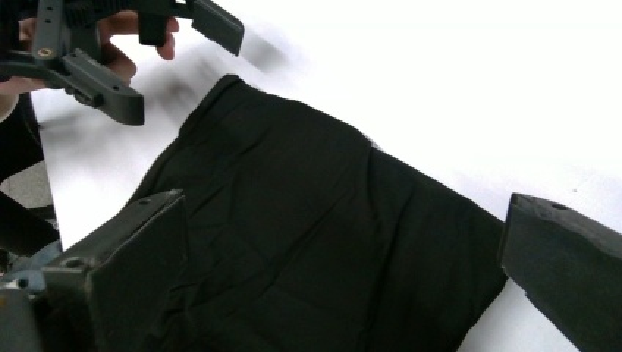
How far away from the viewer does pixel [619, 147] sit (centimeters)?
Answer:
14.8 centimeters.
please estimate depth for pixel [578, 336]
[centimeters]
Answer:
6.4 centimeters.
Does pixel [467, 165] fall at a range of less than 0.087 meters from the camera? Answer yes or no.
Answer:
No.
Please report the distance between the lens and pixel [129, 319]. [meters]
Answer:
0.062 meters.
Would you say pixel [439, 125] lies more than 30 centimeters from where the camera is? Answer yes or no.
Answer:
No.
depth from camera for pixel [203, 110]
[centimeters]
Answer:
23.6 centimeters.
